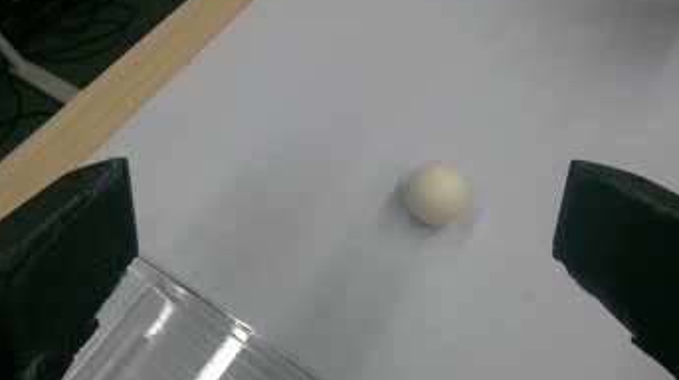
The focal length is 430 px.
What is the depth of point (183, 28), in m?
0.483
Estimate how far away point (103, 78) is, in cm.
45.7
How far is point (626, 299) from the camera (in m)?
0.068
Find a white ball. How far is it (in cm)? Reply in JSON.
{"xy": [438, 196], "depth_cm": 26.1}
